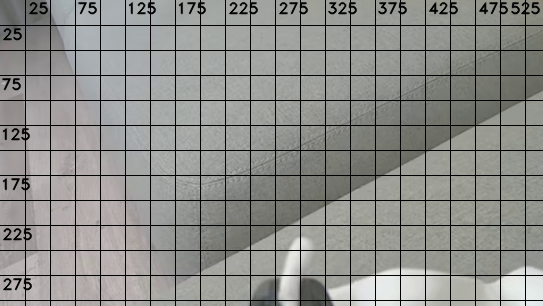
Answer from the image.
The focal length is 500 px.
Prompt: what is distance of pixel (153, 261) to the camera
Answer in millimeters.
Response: 948 mm

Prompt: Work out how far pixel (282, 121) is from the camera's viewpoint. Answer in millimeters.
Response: 526 mm

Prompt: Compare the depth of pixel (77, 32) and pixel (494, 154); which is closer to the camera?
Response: pixel (494, 154)

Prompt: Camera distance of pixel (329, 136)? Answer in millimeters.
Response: 516 mm

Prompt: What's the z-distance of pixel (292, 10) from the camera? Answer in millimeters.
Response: 757 mm

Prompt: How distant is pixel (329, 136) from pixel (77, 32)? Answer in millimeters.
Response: 842 mm

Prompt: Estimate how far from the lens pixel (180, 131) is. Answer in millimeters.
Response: 568 mm

